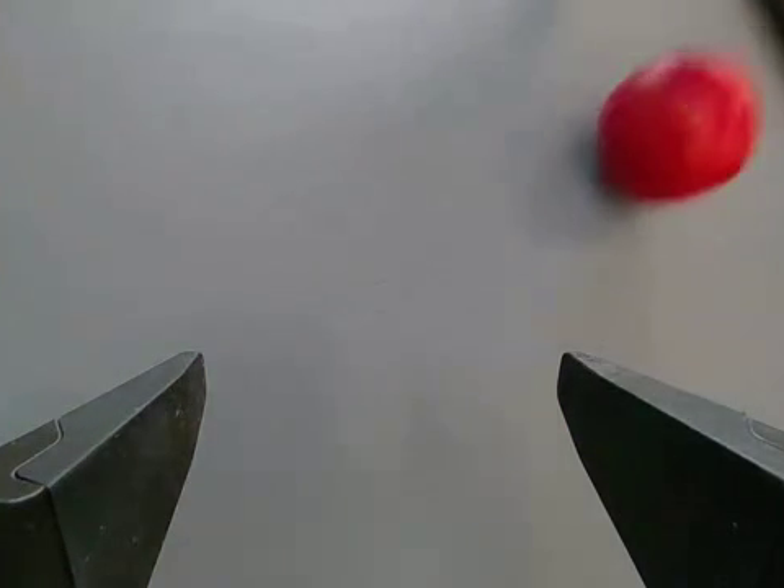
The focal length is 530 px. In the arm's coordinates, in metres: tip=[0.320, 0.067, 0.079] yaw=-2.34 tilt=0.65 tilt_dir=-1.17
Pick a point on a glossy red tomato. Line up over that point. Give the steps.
Glossy red tomato: pixel (680, 116)
Where the gripper would land: (310, 399)
Error right in the picture ≈ 0.161 m
Error up in the picture ≈ 0.127 m
Picture right, in the arm's axes = (cos(yaw), sin(yaw)) = (cos(-2.34), sin(-2.34)) = (-0.696, -0.718)
Picture up, in the arm's axes = (-sin(yaw), cos(yaw)) = (0.718, -0.696)
Move = error right * picture right + error up * picture up = 0.161 * (-0.696, -0.718) + 0.127 * (0.718, -0.696) = (-0.021, -0.204) m
New position = tip + move = (0.320, 0.067) + (-0.021, -0.204) = (0.299, -0.137) m
Distance to move = sqrt((-0.021)^2 + (-0.204)^2) = 0.205 m
Already lined up (within 0.02 m)? 0.205 >= 0.02, so no
